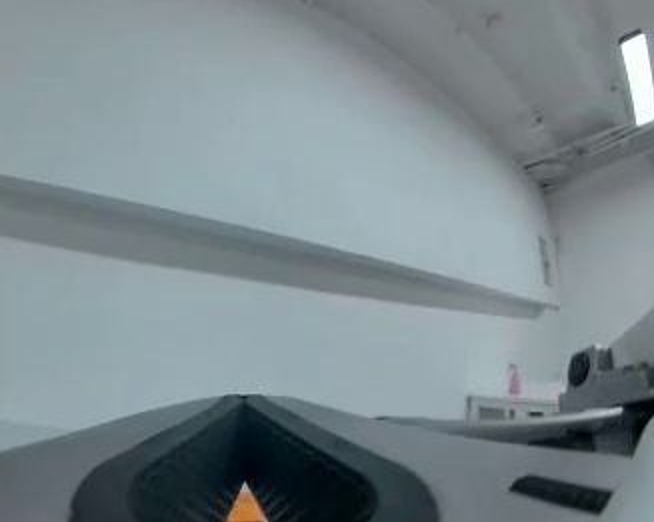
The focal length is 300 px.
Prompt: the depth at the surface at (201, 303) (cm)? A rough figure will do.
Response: 106

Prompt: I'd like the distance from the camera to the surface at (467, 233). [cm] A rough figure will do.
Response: 210

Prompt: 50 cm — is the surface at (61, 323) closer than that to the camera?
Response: no

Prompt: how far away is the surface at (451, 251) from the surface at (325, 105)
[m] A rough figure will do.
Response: 1.15

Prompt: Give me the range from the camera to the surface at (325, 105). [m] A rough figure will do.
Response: 1.44

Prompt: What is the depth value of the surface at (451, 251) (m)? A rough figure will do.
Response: 1.91

